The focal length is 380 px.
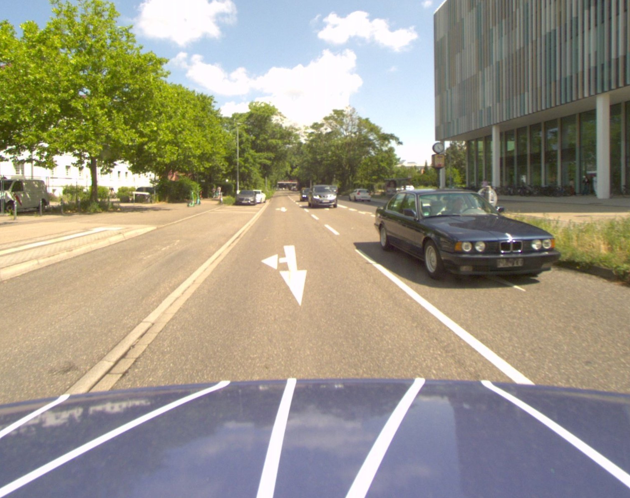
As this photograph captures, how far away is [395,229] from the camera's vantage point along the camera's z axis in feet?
25.5

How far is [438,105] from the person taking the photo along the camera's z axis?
5627 centimetres

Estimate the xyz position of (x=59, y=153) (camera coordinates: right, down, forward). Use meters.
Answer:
(-11.93, -4.41, 16.45)

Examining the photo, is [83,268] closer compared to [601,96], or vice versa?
[83,268]

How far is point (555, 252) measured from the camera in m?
6.91

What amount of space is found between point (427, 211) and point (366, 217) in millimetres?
9555

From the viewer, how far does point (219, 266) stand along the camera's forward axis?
330 inches

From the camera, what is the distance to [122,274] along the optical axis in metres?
7.31

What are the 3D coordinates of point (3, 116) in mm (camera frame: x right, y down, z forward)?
(-14432, -6057, 15943)

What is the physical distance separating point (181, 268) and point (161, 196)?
28145mm

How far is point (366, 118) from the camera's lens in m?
70.2

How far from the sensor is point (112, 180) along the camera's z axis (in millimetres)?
54036

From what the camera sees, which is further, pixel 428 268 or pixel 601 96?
pixel 601 96

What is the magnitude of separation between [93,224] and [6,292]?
1025 centimetres

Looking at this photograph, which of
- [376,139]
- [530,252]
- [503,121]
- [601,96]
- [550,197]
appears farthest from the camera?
[376,139]

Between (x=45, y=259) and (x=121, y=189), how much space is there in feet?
178

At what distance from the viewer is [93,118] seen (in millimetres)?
16988

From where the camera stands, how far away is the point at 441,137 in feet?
184

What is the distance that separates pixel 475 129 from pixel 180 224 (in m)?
41.9

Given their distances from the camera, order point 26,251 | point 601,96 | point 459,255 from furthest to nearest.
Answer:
point 601,96 → point 26,251 → point 459,255

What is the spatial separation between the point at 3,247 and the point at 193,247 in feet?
14.9

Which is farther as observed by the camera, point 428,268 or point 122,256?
point 122,256

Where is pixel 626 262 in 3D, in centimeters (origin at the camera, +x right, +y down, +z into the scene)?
(466, 15, 610)
